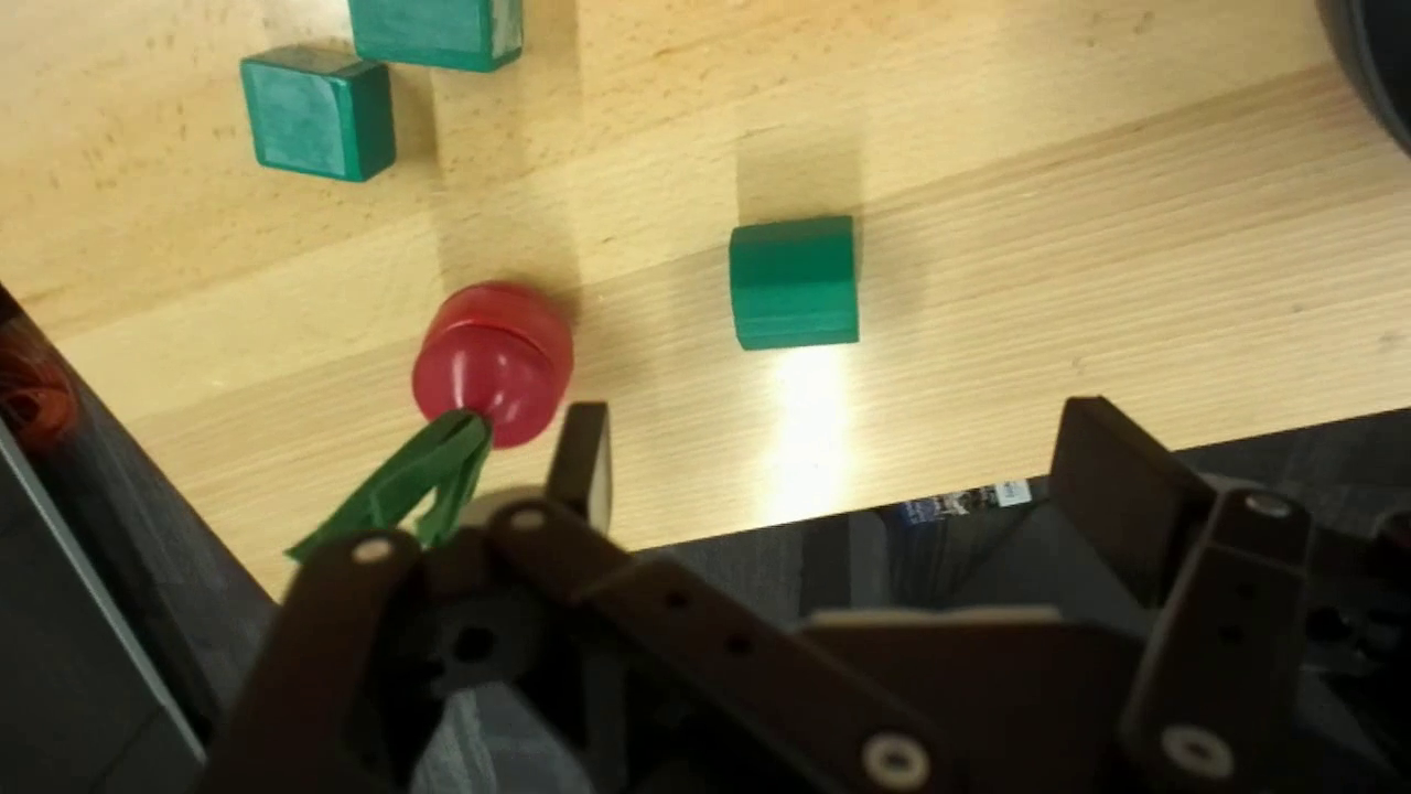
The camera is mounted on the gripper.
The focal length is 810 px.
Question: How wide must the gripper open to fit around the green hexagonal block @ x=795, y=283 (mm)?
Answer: 36 mm

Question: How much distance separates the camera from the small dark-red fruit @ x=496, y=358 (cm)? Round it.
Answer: 25 cm

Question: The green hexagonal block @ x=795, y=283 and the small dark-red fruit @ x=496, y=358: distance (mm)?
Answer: 95 mm

